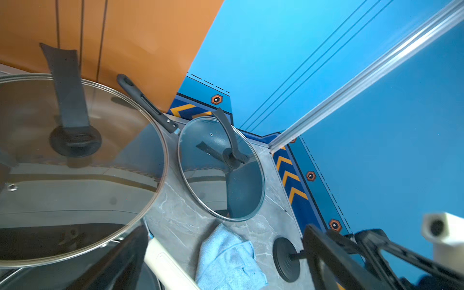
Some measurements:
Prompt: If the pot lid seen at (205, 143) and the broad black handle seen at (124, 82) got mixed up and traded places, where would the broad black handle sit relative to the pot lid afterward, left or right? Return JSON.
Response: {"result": "right"}

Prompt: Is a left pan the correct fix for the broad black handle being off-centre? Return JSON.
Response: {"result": "yes"}

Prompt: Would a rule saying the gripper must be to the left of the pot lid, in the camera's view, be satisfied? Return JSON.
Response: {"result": "no"}

